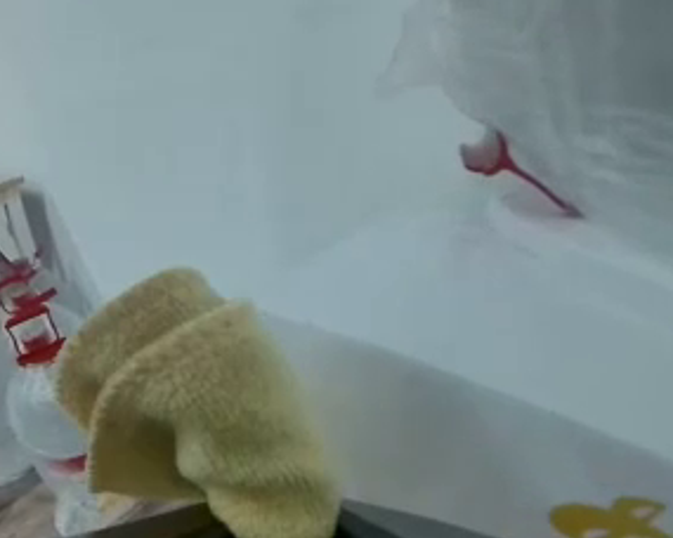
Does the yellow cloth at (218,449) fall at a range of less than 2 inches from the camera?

no

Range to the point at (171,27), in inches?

17.8 inches

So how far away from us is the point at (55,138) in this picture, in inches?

30.0 inches

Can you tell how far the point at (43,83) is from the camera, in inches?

28.2 inches

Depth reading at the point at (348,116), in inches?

14.3 inches

